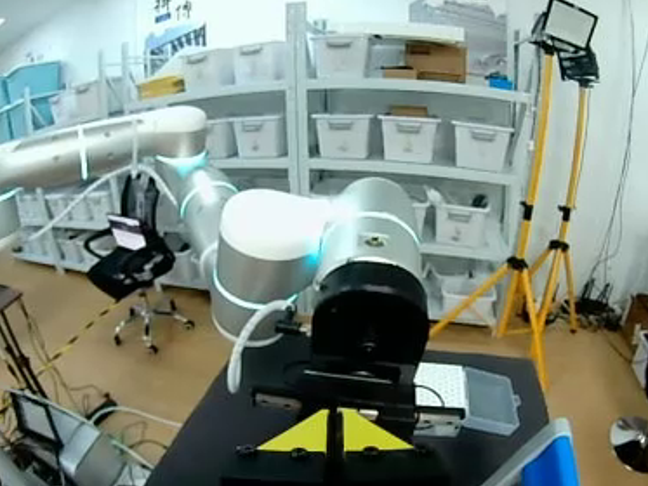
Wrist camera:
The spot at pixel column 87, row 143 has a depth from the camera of 0.52 meters.
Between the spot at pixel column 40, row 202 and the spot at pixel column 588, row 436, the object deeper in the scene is the spot at pixel column 40, row 202.
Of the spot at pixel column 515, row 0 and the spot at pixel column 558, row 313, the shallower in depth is the spot at pixel column 515, row 0.
